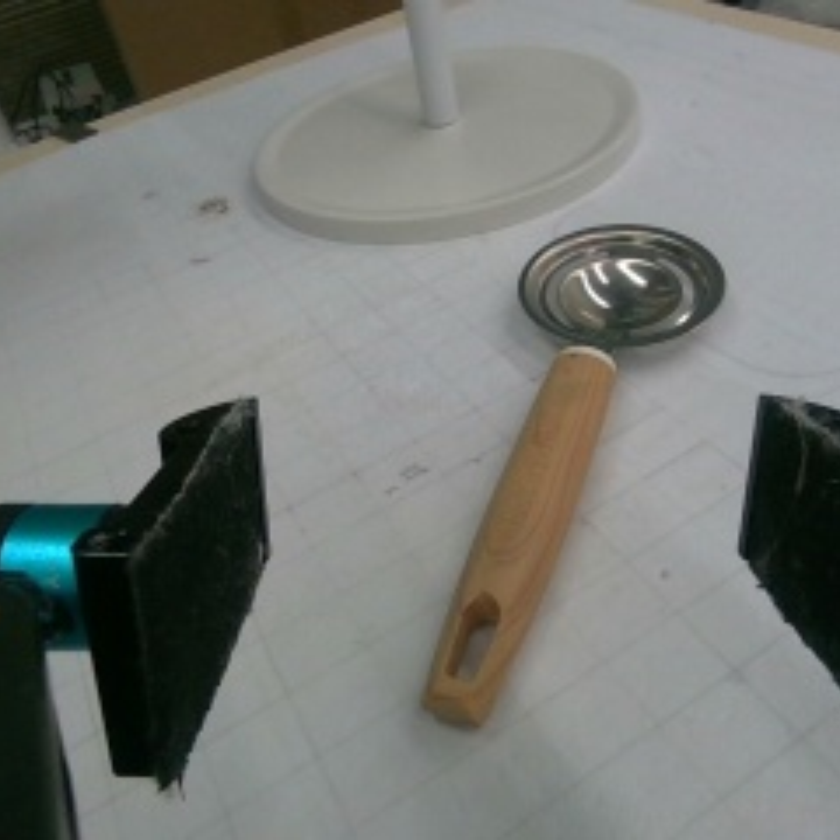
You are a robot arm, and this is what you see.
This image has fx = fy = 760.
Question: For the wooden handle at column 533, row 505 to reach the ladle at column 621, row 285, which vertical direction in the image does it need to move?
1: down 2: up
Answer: 2

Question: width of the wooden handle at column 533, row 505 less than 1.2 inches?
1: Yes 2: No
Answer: 1

